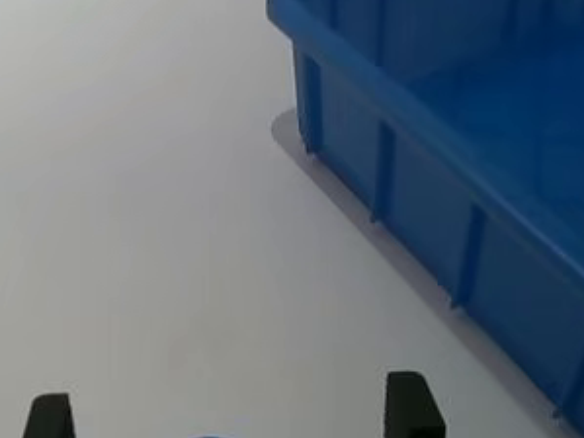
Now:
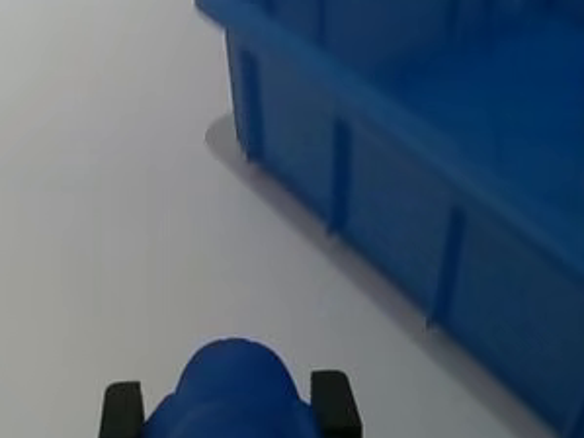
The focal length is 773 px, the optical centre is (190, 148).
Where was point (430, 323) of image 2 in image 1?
[454, 305]
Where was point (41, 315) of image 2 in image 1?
[120, 275]
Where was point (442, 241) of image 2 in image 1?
[463, 234]
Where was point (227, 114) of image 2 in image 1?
[291, 109]
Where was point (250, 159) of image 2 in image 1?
[310, 151]
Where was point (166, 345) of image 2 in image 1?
[224, 307]
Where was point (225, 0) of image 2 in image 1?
[291, 11]
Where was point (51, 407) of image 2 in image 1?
[124, 351]
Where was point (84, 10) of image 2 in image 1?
[171, 6]
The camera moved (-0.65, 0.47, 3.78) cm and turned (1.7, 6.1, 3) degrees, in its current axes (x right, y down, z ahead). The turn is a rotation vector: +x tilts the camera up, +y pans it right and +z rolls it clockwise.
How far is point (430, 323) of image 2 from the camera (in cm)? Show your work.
In image 1: (454, 305)
Lens distortion: small
With the camera's turn undone = (454, 305) rotated by (-1.7, -6.1, -3) degrees = (374, 312)
Parallax in x = 374 − 430 = -56 px
Pixels from centre = 374 − 190 = 184 px
Depth = (focal length × move right − pixels from centre × move ahead) ÷ parallax = (773 × (-0.65) − 184 × 3.78) ÷ (-56) = (-502.45 − 695.52) ÷ (-56) = -1197.97 ÷ (-56) = 21.4 cm
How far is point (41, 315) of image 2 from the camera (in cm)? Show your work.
In image 1: (120, 275)
Lens distortion: small
With the camera's turn undone = (120, 275) rotated by (-1.7, -6.1, -3) degrees = (43, 307)
Parallax in y = 307 − 315 = -8 px, too small to triangulate
Depth by eye ≈ 24.3 cm
